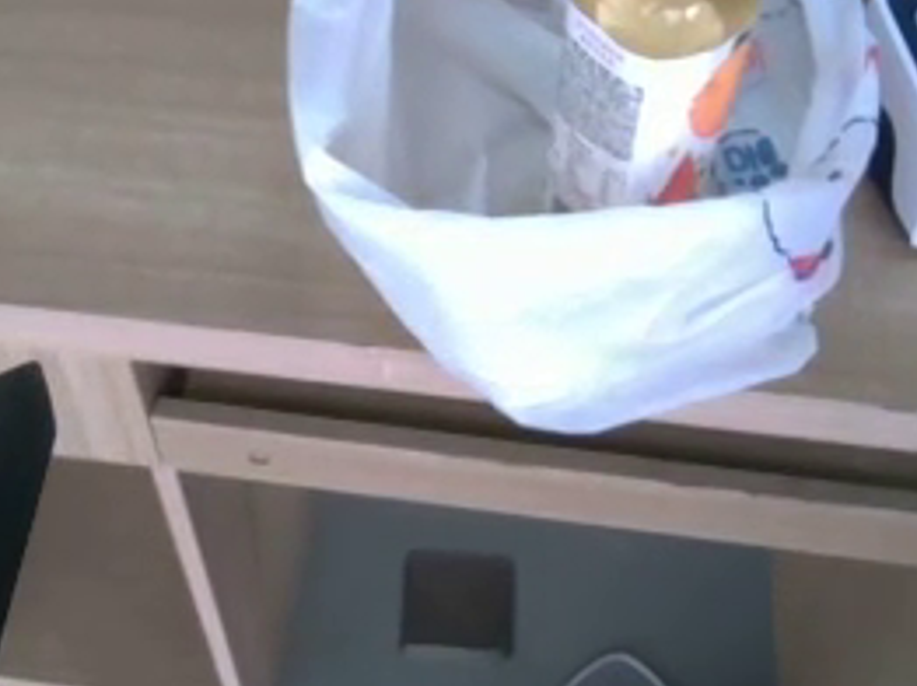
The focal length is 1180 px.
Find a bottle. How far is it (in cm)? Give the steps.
Position in the image: (663, 54)
Edge pixels: (568, 13), (752, 37)
Size in pixels = sqrt((752 - 568)**2 + (37 - 13)**2) = 186 px
Physical size ~ 6.5 cm
Distance = focal length * physical size / size in pixels = 1180 * 6.5 / 186 = 41.2 cm
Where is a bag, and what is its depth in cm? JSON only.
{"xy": [607, 313], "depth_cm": 40.6}
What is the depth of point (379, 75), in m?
0.48
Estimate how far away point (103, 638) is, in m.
1.02
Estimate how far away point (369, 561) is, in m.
1.19
